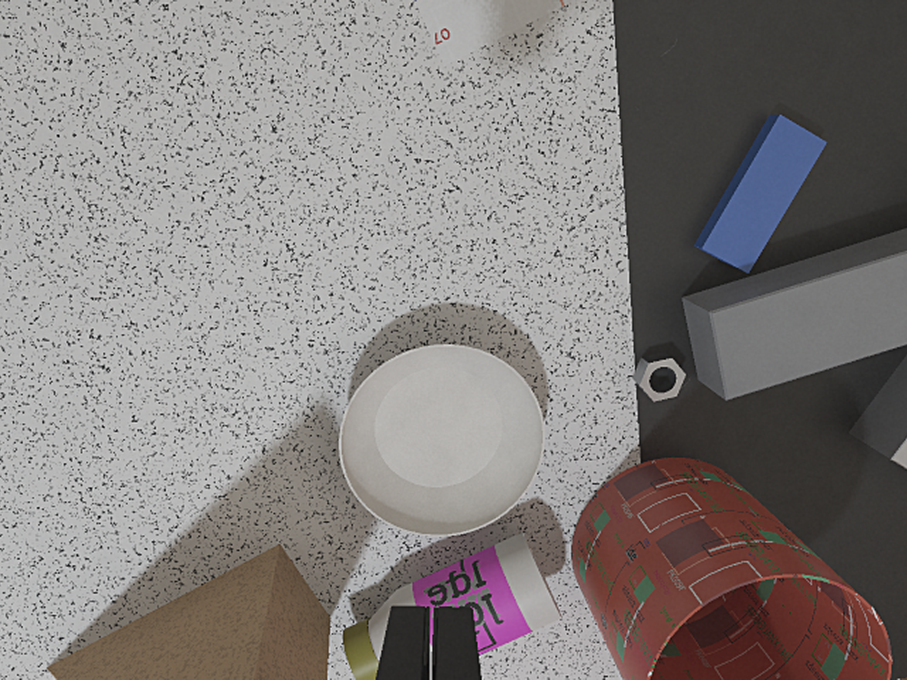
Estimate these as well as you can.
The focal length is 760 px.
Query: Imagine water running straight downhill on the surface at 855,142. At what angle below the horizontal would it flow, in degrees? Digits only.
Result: 0
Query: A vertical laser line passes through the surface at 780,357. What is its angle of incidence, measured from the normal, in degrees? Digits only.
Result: 0
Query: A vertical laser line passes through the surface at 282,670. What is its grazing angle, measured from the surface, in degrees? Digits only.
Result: 0
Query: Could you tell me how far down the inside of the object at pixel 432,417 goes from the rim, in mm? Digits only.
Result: 18
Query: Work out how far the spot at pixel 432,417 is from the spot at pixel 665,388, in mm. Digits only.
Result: 110
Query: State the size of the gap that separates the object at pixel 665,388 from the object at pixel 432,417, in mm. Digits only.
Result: 51
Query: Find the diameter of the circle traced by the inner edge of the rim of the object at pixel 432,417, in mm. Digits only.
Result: 90
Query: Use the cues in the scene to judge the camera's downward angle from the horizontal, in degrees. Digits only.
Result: 73
